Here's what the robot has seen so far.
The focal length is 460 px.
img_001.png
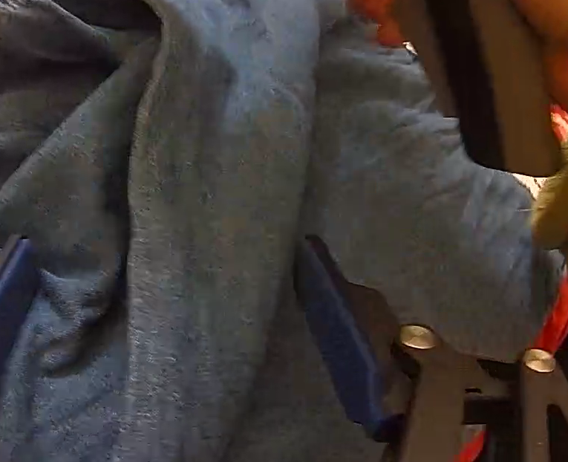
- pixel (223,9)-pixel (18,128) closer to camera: pixel (18,128)
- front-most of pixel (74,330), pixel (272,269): pixel (74,330)
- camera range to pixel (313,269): 110 millimeters
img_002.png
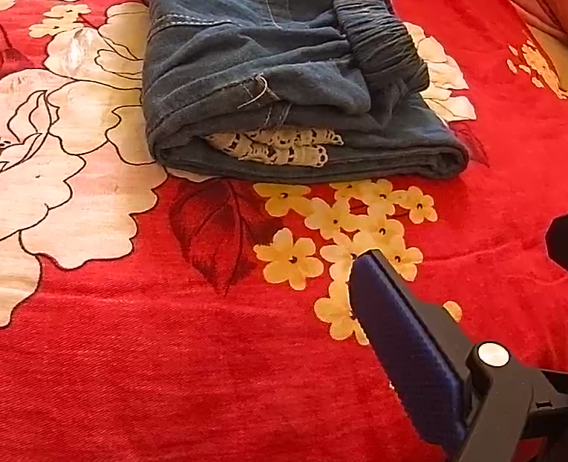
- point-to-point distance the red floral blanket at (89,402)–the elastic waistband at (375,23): 217 millimeters
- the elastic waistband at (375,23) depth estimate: 222 millimeters
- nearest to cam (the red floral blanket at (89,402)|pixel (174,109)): the red floral blanket at (89,402)
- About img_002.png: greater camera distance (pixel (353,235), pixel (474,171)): pixel (474,171)
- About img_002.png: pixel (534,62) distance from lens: 443 millimeters
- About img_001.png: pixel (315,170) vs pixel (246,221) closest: pixel (246,221)
